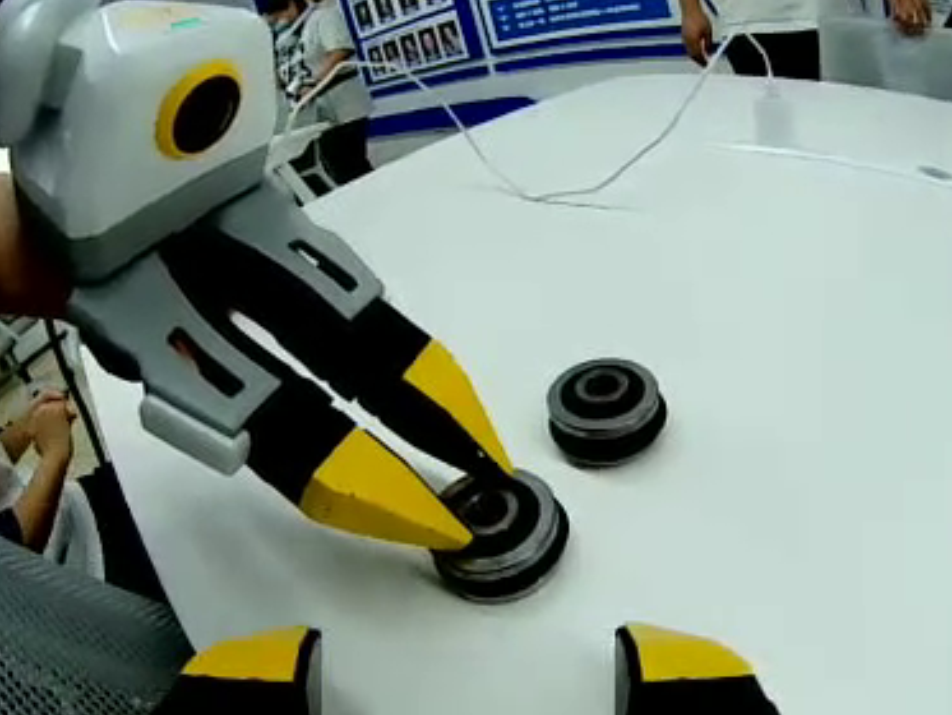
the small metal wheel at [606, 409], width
Approximately 42 mm.

